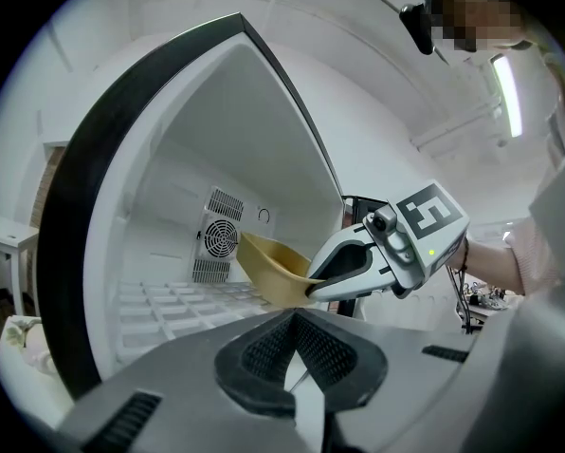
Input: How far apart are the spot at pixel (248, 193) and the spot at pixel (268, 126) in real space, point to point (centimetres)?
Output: 21 cm
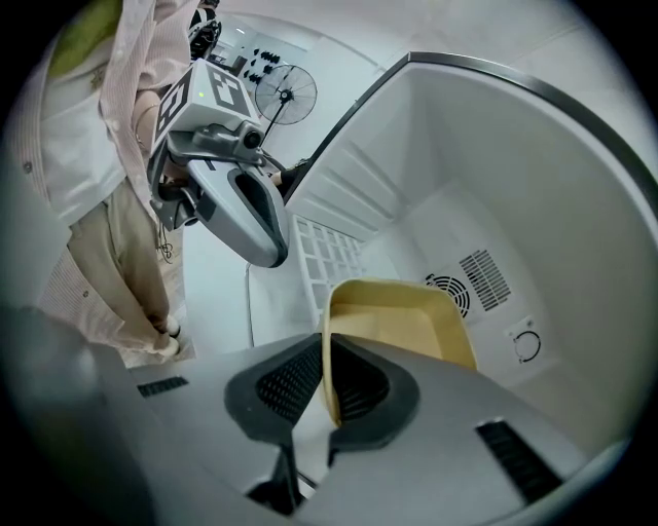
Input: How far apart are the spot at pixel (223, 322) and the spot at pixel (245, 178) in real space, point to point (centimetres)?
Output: 28 cm
